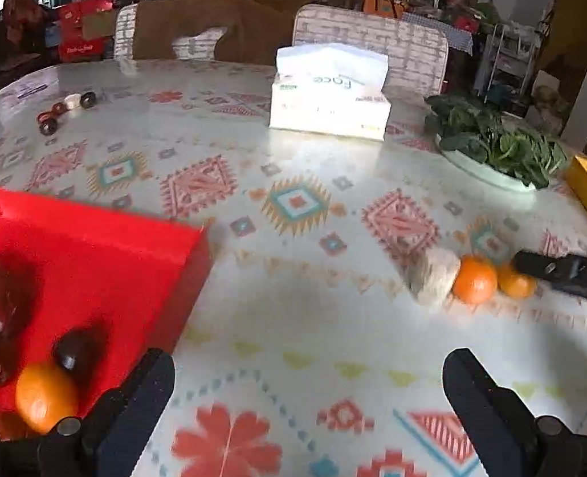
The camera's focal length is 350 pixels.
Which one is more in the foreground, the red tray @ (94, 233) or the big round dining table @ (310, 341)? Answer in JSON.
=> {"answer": "big round dining table"}
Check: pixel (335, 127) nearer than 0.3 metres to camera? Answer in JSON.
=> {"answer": false}
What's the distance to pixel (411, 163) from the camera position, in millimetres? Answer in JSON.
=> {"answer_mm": 378}
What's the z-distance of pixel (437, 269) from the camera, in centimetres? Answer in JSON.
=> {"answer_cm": 21.4}
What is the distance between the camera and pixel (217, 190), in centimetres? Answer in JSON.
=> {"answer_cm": 30.2}
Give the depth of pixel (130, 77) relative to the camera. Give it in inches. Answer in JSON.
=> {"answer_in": 21.5}
